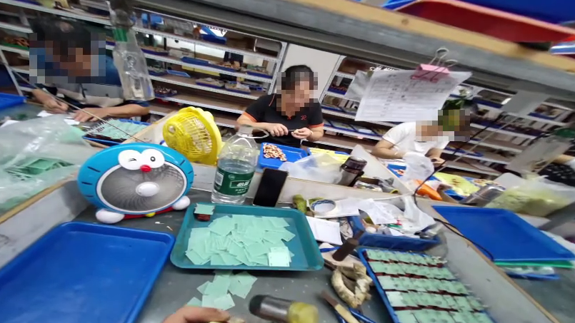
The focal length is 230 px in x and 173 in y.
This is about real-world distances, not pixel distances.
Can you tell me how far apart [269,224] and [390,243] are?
0.37 metres

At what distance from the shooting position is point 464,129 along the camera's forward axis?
2.90 metres

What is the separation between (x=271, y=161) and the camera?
1.08m

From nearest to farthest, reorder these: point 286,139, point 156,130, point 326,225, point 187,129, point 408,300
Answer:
1. point 408,300
2. point 326,225
3. point 187,129
4. point 156,130
5. point 286,139

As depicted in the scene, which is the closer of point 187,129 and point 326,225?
point 326,225

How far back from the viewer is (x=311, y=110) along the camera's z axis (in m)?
1.41

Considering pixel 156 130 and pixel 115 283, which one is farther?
pixel 156 130

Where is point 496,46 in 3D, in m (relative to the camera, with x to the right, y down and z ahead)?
(0.271, -0.196, 0.382)

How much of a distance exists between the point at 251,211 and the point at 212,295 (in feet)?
1.04

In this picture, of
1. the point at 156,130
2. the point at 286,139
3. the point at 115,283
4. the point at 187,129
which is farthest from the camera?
the point at 286,139

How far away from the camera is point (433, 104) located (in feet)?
1.38

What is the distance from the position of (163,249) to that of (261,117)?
1125 millimetres

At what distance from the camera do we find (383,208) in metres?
0.77

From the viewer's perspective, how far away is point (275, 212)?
26.33 inches

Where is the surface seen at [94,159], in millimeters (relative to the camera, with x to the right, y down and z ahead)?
(-373, -7, 397)

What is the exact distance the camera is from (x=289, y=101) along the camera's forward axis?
1.29 meters

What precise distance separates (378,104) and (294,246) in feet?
1.45

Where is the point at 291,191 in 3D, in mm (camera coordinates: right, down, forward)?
(9, 131, 735)

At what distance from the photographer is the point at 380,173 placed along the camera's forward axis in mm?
1047

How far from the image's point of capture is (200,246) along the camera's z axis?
1.531ft

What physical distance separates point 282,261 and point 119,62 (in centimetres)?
71.5

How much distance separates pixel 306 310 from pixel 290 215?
51.8cm
